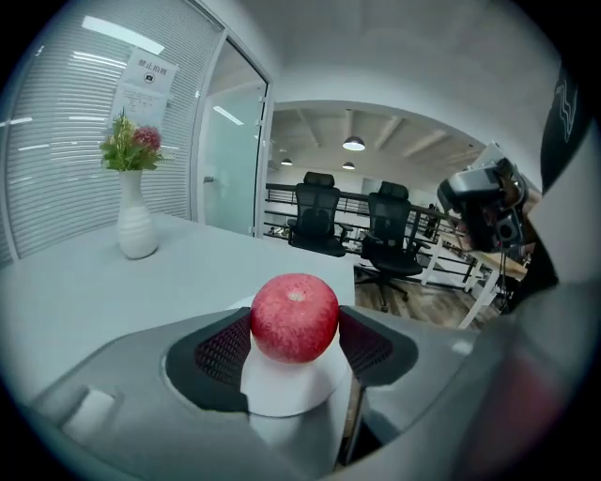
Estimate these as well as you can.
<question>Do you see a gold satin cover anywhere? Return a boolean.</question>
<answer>False</answer>
<question>When you look at this photo, can you tell me which of the two, the spot at pixel x=205, y=244 or the spot at pixel x=302, y=323, is positioned farther away from the camera that took it?</question>
<answer>The spot at pixel x=205, y=244.</answer>
<question>Locate the red apple with one point.</question>
<answer>x=293, y=318</answer>
<question>Is the spot at pixel x=255, y=259 more distant from the camera than 15 cm? Return a boolean.</question>
<answer>True</answer>
